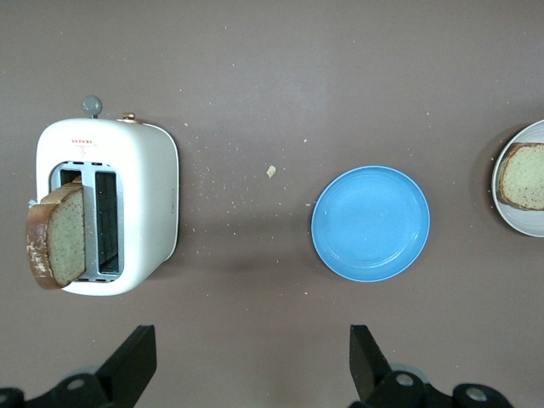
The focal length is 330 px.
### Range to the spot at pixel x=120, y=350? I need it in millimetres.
It's about 125 millimetres away.

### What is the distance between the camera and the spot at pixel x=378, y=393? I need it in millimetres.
It's about 98 millimetres away.

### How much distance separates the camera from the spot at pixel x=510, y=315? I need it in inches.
Roughly 23.8 inches.

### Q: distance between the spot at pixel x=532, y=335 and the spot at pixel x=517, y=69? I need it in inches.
About 18.8 inches, straight-line.

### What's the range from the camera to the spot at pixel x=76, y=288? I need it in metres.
It's 0.409 metres away.

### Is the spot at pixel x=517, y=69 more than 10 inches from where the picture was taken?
yes

